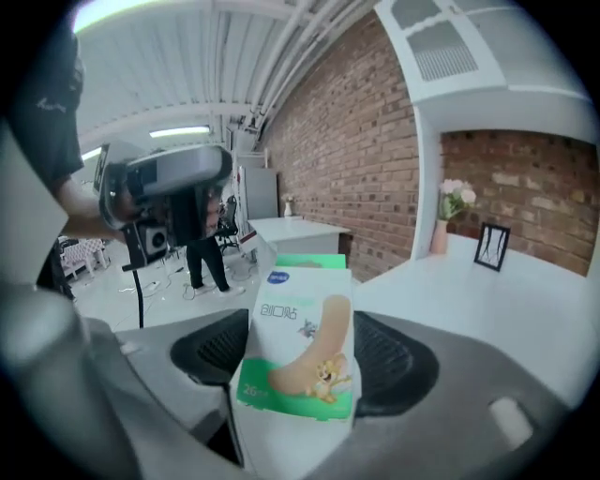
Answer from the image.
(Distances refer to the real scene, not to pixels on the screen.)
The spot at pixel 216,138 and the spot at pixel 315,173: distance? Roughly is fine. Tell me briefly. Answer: Approximately 3.8m.
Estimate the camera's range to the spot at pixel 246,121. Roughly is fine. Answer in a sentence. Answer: It's roughly 2.3m from the lens.
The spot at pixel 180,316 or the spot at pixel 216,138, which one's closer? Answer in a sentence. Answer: It's the spot at pixel 180,316.
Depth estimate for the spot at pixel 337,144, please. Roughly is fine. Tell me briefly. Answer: Around 1.0m.
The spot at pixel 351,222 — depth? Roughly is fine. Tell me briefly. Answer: Estimated at 1.1m.
